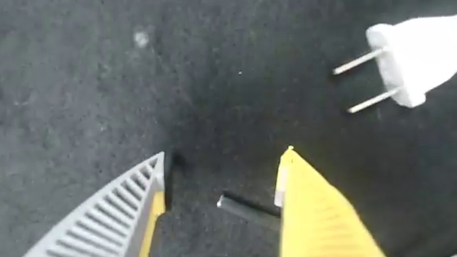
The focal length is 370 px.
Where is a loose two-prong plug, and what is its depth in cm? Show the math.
Location: (412, 66)
Edge pixels: (394, 25), (399, 104)
Apparent span = √((399 - 394)² + (104 - 25)²) = 79 px
Real span ≈ 2.3 cm
Distance = focal length · real span / apparent span = 370 · 2.3 / 79 = 10.8 cm
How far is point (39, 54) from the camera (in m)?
0.116
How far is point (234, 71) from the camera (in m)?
0.114
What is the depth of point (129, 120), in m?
0.121
